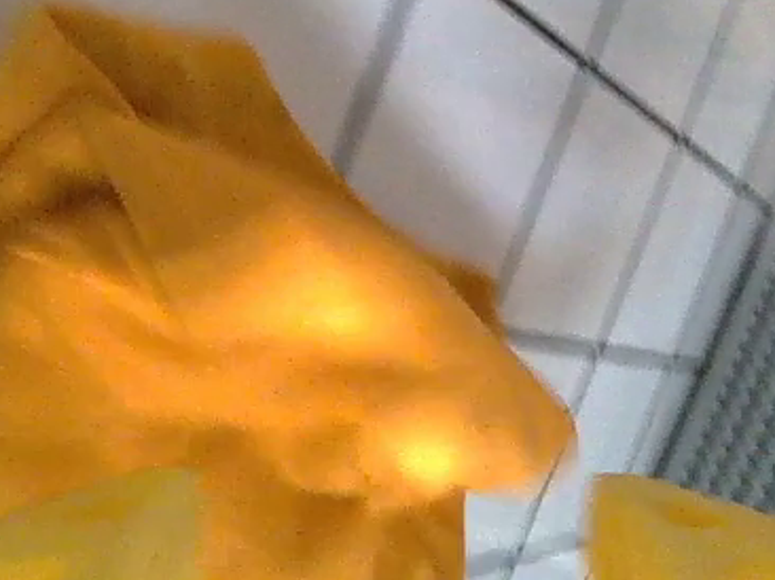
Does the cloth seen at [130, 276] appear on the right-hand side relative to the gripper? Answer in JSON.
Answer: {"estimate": false}
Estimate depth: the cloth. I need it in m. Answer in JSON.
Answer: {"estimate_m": 0.160}
